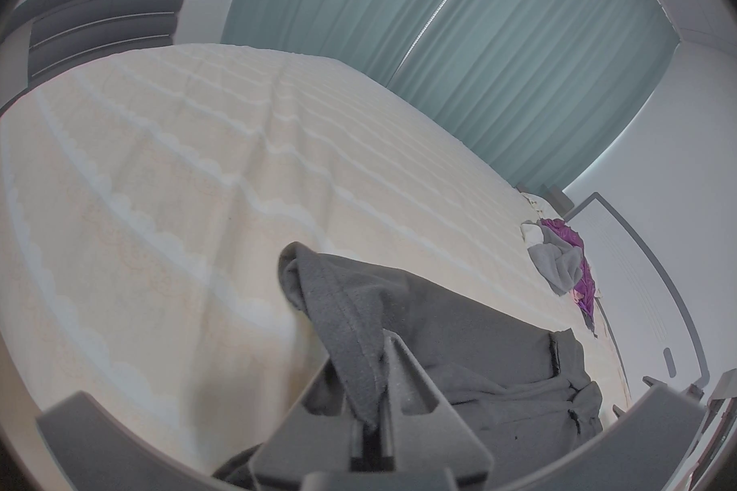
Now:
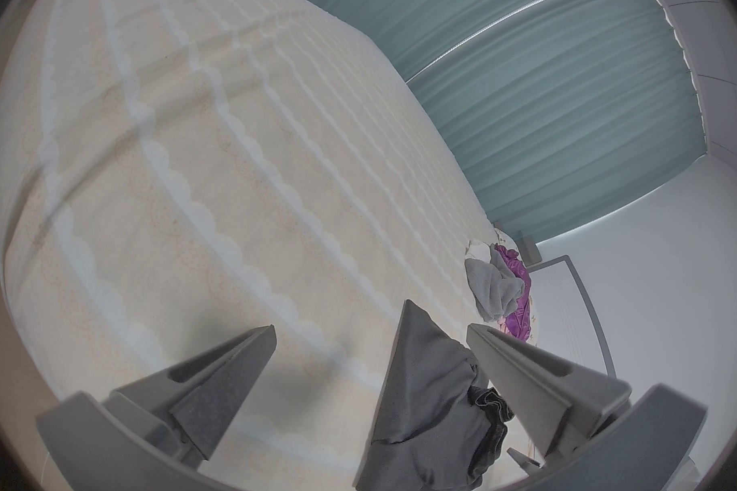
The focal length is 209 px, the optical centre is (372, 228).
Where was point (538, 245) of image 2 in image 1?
[565, 192]
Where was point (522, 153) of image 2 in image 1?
[520, 112]
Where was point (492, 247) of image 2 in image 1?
[540, 224]
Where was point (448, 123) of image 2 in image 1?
[440, 112]
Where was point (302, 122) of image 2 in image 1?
[385, 210]
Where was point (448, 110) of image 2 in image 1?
[436, 99]
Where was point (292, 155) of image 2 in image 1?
[406, 255]
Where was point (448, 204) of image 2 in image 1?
[491, 202]
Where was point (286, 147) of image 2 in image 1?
[397, 250]
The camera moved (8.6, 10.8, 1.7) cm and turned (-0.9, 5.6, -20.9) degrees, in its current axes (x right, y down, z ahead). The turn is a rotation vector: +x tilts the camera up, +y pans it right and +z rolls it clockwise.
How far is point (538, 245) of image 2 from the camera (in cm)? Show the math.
Match in image 1: (565, 192)
Lens distortion: too large to triangulate
Depth by eye ~ 153.0 cm
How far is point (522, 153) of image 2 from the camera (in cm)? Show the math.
Match in image 1: (520, 112)
Lens distortion: too large to triangulate
Depth by eye ~ 127.4 cm
